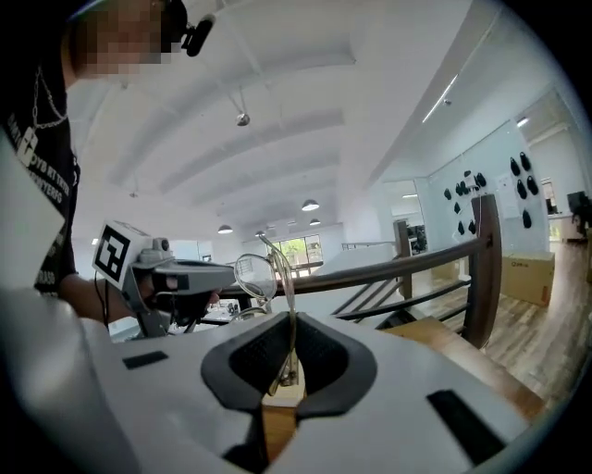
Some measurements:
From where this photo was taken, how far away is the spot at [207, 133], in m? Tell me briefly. Seen from the camera, the spot at [207, 133] lies at a depth of 2.079 meters.
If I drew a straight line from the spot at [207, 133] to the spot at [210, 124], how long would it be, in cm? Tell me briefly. The distance of the spot at [207, 133] from the spot at [210, 124] is about 24.9 centimeters.
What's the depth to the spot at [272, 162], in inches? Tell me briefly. The spot at [272, 162] has a depth from the camera of 132.3 inches.
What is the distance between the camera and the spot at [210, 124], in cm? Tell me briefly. The spot at [210, 124] sits 189.3 centimeters from the camera.
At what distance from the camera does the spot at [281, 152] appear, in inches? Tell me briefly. The spot at [281, 152] is at a depth of 120.4 inches.
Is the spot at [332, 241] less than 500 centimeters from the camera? Nope.
